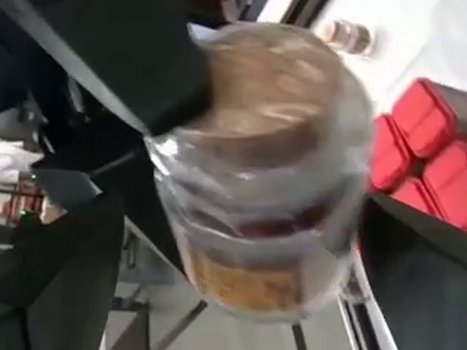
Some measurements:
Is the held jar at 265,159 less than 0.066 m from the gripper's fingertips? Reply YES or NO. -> YES
